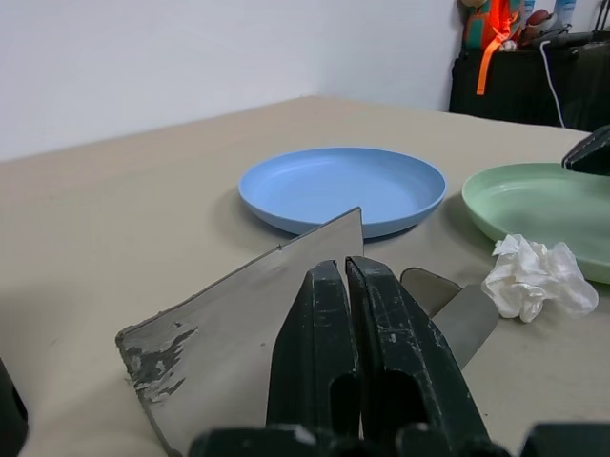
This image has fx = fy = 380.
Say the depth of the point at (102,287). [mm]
257
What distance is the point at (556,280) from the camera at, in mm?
199
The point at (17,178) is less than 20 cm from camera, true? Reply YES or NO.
NO
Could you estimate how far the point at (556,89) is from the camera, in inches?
37
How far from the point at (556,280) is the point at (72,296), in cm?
29
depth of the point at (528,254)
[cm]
21
